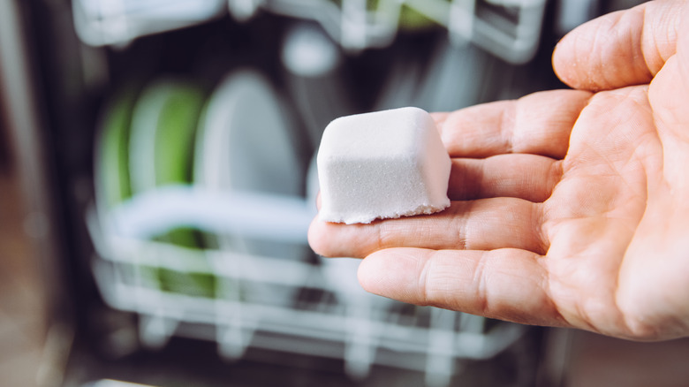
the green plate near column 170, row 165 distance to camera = 754 millimetres
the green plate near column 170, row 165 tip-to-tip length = 213 millimetres
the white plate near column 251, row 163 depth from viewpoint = 737 millimetres
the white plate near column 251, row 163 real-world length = 227 millimetres
